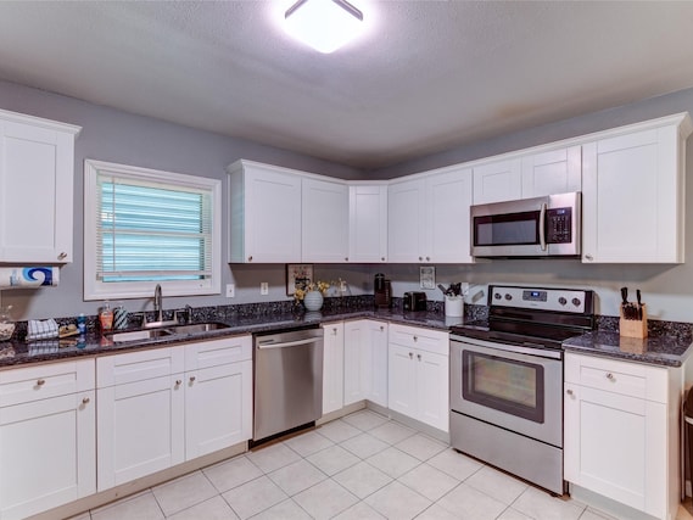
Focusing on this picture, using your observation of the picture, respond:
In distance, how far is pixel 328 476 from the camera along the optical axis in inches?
97.8

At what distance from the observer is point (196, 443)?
8.24ft

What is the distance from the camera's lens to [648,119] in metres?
2.37

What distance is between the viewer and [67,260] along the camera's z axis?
89.6 inches

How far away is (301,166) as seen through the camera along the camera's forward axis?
12.6 feet

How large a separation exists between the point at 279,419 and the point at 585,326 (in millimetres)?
2373

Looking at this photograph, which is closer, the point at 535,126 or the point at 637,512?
the point at 637,512

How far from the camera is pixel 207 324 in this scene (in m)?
3.06

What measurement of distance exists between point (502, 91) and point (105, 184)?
2.85 m

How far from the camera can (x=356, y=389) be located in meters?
3.43

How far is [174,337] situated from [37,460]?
873mm

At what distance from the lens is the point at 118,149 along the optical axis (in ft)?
9.00

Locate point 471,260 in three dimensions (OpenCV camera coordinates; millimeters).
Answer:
(1036, 0, 3058)

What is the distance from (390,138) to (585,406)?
8.19 ft

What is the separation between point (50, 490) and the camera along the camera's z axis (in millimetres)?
1990

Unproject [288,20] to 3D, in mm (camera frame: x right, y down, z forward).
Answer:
(-255, -1049, 1626)

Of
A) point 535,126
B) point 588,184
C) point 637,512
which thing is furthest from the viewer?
point 535,126

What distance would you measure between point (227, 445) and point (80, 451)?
887 millimetres

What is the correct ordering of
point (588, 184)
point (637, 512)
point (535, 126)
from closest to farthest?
point (637, 512), point (588, 184), point (535, 126)

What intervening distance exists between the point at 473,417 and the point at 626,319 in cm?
119

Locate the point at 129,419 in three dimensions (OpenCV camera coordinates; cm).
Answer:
(-131, 96, 225)

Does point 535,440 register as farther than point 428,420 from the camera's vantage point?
No
